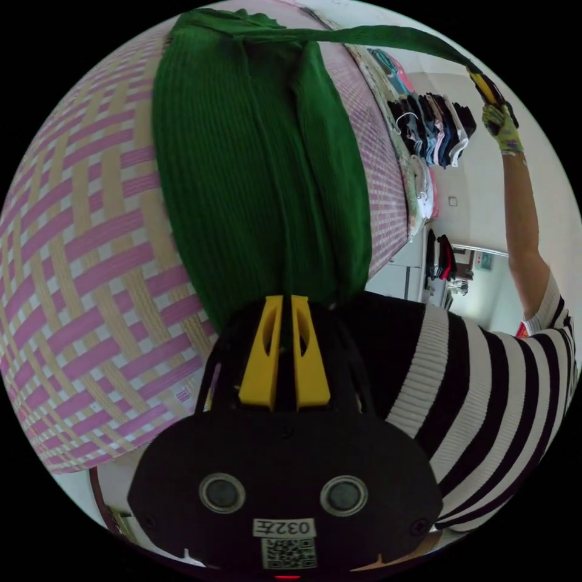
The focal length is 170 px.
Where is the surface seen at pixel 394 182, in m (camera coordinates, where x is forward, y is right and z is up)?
(0.396, 0.313, 0.354)

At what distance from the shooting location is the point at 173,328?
3.87 inches

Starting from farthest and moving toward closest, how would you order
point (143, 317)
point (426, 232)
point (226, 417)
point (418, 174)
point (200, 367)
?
1. point (426, 232)
2. point (418, 174)
3. point (200, 367)
4. point (143, 317)
5. point (226, 417)

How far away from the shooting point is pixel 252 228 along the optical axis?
0.404 ft

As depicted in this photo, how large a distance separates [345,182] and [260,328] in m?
0.203

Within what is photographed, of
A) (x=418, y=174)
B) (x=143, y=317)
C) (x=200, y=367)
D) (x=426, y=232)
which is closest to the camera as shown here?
(x=143, y=317)

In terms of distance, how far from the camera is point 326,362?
0.075 meters

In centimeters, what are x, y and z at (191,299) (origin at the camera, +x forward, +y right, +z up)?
(10.4, -6.9, -0.2)

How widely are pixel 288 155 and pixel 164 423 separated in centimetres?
25.8

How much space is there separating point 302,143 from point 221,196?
110 millimetres

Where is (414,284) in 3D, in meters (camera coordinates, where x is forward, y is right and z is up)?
(1.371, 1.158, 0.122)

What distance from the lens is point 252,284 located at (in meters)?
0.129

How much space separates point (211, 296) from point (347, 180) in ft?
0.689

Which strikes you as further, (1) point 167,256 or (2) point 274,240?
(2) point 274,240

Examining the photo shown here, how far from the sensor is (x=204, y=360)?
116 mm

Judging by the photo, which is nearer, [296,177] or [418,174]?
[296,177]

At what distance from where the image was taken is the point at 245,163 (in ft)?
0.337

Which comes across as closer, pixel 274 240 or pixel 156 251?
pixel 156 251

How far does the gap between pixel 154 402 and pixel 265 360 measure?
10.5 centimetres

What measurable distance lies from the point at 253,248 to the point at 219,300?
0.046 metres

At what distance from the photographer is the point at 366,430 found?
44mm

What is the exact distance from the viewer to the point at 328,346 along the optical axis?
8.2 cm

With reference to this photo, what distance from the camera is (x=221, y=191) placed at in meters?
0.099
